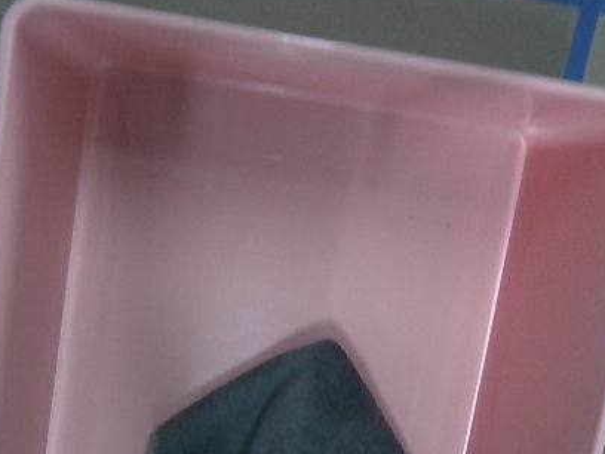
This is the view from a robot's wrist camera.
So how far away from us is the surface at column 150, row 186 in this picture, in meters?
0.343m.
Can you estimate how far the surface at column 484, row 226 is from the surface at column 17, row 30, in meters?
Estimated: 0.242m.
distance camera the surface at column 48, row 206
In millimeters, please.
It's about 294mm away.
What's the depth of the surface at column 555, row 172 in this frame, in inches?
The surface at column 555, row 172 sits about 13.2in away.
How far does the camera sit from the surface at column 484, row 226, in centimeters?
36.3cm or so.
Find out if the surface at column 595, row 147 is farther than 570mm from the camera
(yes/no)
No.
